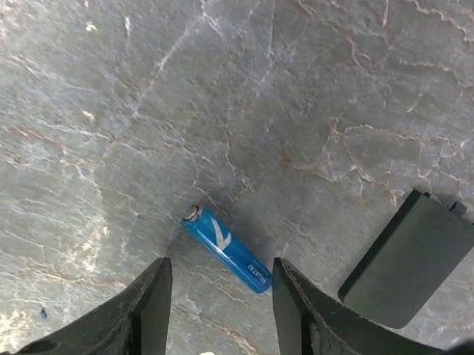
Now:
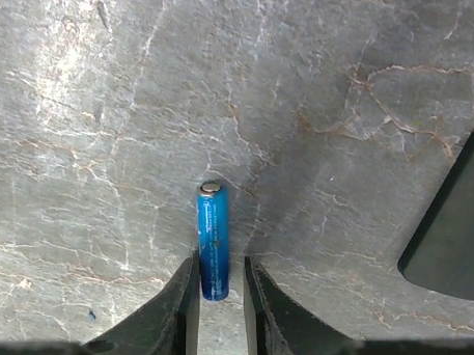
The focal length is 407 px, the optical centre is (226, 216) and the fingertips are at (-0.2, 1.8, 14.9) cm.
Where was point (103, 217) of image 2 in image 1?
[79, 216]
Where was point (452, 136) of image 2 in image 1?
[399, 190]
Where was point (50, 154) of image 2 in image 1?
[38, 145]
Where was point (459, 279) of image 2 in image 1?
[386, 309]
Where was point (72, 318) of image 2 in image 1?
[20, 315]
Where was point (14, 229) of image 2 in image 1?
out of view
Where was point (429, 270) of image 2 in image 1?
[364, 299]
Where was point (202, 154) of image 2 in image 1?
[191, 171]
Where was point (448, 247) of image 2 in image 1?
[381, 281]
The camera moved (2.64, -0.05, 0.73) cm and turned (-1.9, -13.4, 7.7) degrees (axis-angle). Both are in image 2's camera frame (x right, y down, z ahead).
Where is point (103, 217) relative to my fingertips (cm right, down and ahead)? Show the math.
In image 1: (79, 216)
Lens distortion: small
Without the rotation = (79, 216) rotated by (1.9, 13.4, -7.7) degrees = (180, 215)
Disparity in x = 180 - 103 = 77 px
Pixels from centre = 180 - 226 = -46 px
Depth = (focal length · move right - pixels from centre · move ahead) / disparity = (407 · 2.64 - (-46) · 0.73) / 77 = (1074.48 - (-33.58)) / 77 = 1108.06 / 77 = 14.4 cm
Right of the camera = (x - centre x) · depth / focal length = (103 - 226) · 14.4 / 407 = -4.4 cm
Down from the camera = (y - centre y) · depth / focal length = (217 - 216) · 14.4 / 407 = 0.0 cm
From the fingertips = (right, down, depth) - fingertips = (-4.4, 0.0, 14.4) - (-0.2, 1.8, 14.9) = (-4.2, -1.8, -0.5) cm
Between the fingers? maybe
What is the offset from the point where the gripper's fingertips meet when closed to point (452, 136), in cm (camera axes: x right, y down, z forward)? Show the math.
In image 1: (399, 190)
Lens distortion: small
Without the rotation = (399, 190) rotated by (1.9, 13.4, -7.7) degrees = (520, 138)
Disparity in x = 520 - 452 = 68 px
Pixels from centre = 520 - 226 = 294 px
Depth = (focal length · move right - pixels from centre · move ahead) / disparity = (407 · 2.64 - 294 · 0.73) / 68 = (1074.48 - 214.62) / 68 = 859.86 / 68 = 12.6 cm
Right of the camera = (x - centre x) · depth / focal length = (452 - 226) · 12.6 / 407 = 7.0 cm
Down from the camera = (y - centre y) · depth / focal length = (136 - 216) · 12.6 / 407 = -2.5 cm
From the fingertips = (right, down, depth) - fingertips = (7.0, -2.5, 12.6) - (-0.2, 1.8, 14.9) = (7.2, -4.3, -2.3) cm
Between the fingers? no
